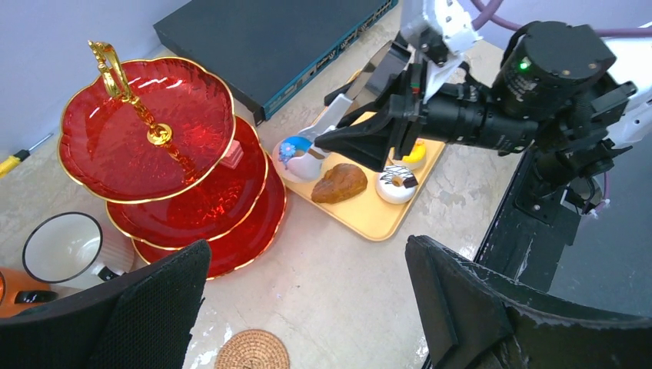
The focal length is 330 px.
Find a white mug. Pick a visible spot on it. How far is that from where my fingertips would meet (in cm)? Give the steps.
Where the fingertips would meet: pixel (313, 243), depth ≈ 14.8 cm
White mug: pixel (78, 254), depth ≈ 41.9 cm
Forward = object depth − fingertip depth = 41.9 − 14.8 = 27.1 cm
Right of the fingertips ≈ -31.7 cm
Down from the fingertips ≈ 6.0 cm
Straight-line distance = √(forward² + right² + down²) = √(27.1² + (-31.7)² + 6.0²) = 42.1 cm
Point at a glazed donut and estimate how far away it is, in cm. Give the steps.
Position in the image: (397, 182)
Edges: (377, 179), (415, 189)
Size in pixels = √((415 − 377)² + (189 − 179)²) = 39 px
Physical size ≈ 6.4 cm
Depth = focal length × physical size / size in pixels = 330 × 6.4 / 39 = 54.2 cm
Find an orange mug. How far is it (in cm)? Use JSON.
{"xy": [25, 292], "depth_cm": 39.5}
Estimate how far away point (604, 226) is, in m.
0.565
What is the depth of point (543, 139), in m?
0.311
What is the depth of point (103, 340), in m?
0.075
